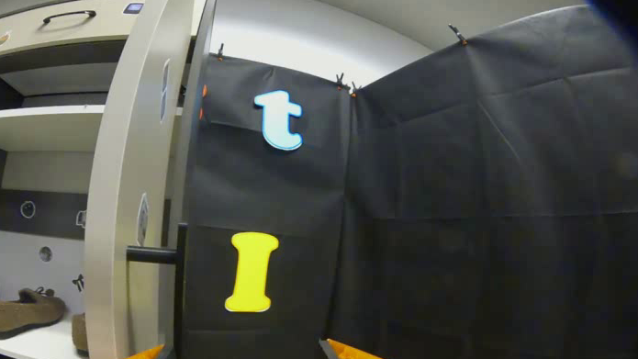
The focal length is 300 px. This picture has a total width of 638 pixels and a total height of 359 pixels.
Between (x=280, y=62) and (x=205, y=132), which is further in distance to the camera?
(x=280, y=62)

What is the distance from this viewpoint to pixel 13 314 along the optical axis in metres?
0.229

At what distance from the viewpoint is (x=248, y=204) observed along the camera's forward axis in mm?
1035

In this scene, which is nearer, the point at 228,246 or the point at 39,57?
the point at 39,57

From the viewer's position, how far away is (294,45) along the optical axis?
1.405m

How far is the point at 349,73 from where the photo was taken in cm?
149.9

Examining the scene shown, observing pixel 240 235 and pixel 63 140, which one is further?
pixel 240 235

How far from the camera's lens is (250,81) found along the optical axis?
1.163 metres

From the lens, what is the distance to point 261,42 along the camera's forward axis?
52.12 inches

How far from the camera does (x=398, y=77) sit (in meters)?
1.096

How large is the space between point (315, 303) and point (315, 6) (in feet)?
6.295

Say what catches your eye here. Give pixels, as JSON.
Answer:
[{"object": "black handle", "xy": [153, 253]}]

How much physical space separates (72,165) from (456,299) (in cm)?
108.0

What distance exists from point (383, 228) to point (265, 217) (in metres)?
0.434

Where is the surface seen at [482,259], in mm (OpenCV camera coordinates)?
(465, 217, 684)

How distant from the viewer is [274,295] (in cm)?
99.7

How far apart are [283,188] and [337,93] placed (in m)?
0.601

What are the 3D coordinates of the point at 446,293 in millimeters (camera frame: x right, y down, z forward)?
(397, 349, 740)
